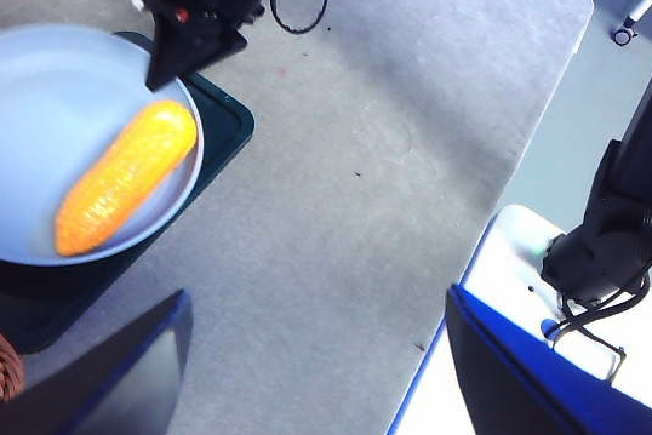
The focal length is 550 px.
**Question:** For a person standing where the camera is and facing the same way, which hand, left or right, is farther from the corn?
(A) left
(B) right
**Answer:** (B) right

**Question:** If a marble started at the corn and rolled straight toward the right edge of the photo, would it cross the photo's centre line?
(A) no
(B) yes
**Answer:** (B) yes

**Question:** If a pan meant to centre the plate located at 27,103 went the right way but far too far, which edge of the view would the plate located at 27,103 drift toward, right or left?
(A) right
(B) left
**Answer:** (A) right

**Question:** Is the plate located at 27,103 closer to the left or right edge of the photo?
(A) left
(B) right
**Answer:** (A) left

